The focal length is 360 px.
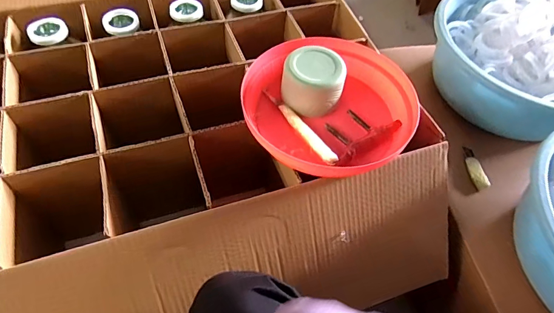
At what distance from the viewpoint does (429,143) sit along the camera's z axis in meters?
0.532

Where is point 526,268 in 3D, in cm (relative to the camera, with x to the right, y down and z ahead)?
(37.4, 16.8, 54.2)

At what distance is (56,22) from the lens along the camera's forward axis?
0.617 m

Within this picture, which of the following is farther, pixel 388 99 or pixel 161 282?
pixel 388 99

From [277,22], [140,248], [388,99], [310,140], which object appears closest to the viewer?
[140,248]

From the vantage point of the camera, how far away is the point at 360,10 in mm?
1584

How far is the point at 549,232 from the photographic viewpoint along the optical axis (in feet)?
1.474

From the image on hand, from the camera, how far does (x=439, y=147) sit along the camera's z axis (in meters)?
0.511

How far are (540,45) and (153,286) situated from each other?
2.702ft

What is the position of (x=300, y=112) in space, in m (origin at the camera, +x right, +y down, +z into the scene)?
(0.033, -0.061, 0.509)

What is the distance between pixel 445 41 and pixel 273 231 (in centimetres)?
48.8

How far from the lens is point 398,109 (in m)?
0.518

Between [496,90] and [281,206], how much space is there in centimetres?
43.8

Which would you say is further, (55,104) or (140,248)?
(55,104)

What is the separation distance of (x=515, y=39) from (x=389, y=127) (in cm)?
42.3

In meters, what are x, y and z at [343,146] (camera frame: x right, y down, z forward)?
(0.087, -0.013, 0.479)

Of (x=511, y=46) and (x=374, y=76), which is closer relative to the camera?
(x=374, y=76)

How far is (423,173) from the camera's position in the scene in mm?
517

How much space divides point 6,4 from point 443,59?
2.587 ft

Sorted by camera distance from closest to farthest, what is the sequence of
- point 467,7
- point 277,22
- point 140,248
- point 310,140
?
point 140,248
point 310,140
point 277,22
point 467,7

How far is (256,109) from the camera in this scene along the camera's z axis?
1.705ft

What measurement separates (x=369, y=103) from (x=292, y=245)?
231mm

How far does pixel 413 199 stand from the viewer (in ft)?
1.713
